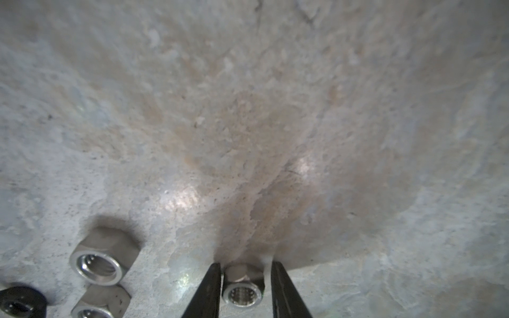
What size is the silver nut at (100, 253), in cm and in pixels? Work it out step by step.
Physical size: about 2.3 cm
Edge pixels: (82, 240), (126, 271)
Size in the image = sqrt((126 - 82)^2 + (271 - 240)^2) = 54 px
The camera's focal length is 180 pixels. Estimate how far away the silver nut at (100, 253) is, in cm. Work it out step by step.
Depth = focal length * physical size / size in the image = 180 * 2.3 / 54 = 7.7 cm
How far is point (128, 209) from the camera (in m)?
0.08
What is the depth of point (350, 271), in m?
0.10
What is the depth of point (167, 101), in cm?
6.4
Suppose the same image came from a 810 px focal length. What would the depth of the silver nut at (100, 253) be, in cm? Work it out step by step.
Depth = focal length * physical size / size in the image = 810 * 2.3 / 54 = 34.5 cm
